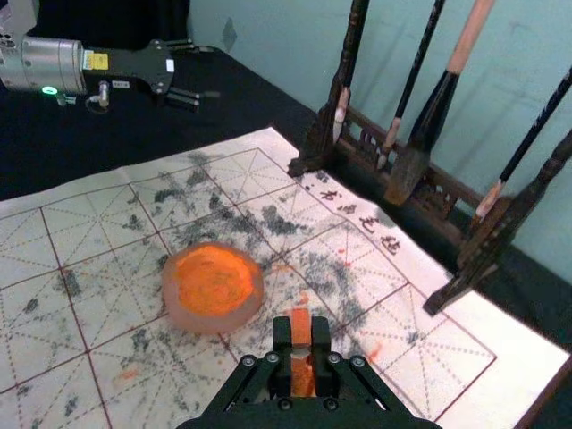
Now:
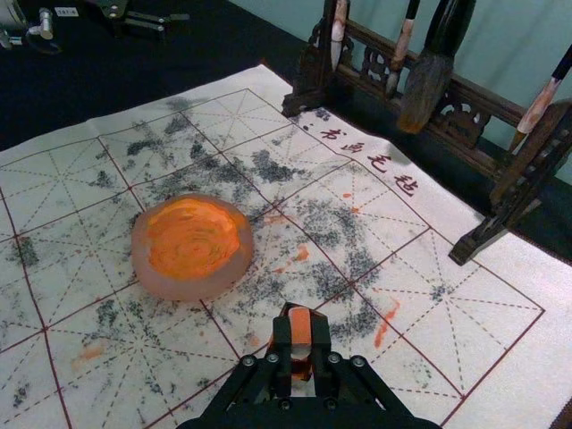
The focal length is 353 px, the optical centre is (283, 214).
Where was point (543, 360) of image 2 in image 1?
[493, 398]
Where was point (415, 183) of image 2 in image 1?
[397, 244]
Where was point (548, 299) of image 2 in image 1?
[500, 348]
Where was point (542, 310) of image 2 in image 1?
[494, 357]
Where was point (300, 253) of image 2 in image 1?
[302, 298]
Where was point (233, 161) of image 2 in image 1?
[246, 214]
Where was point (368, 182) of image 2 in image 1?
[359, 241]
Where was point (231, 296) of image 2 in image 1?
[244, 331]
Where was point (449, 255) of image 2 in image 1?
[422, 307]
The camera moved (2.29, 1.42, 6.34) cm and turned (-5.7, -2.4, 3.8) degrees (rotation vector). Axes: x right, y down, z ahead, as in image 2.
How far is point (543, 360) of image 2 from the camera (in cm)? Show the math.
In image 1: (493, 398)
Lens distortion: small
Corrected for the turn = (493, 398) rotated by (5.7, 2.4, -3.8) degrees = (514, 345)
Shift in x = 514 − 543 = -29 px
Pixels from centre = 514 − 283 = 231 px
Depth = (focal length × move right − pixels from centre × move ahead) / shift = (353 × 2.29 − 231 × 6.34) / (-29) = (808.37 − 1464.54) / (-29) = -656.17 / (-29) = 22.6 cm
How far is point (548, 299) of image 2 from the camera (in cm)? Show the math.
In image 1: (500, 348)
Lens distortion: small
Corrected for the turn = (500, 348) rotated by (5.7, 2.4, -3.8) degrees = (521, 297)
Shift in x = 521 − 548 = -27 px
Pixels from centre = 521 − 283 = 238 px
Depth = (focal length × move right − pixels from centre × move ahead) / shift = (353 × 2.29 − 238 × 6.34) / (-27) = (808.37 − 1508.92) / (-27) = -700.55 / (-27) = 25.9 cm
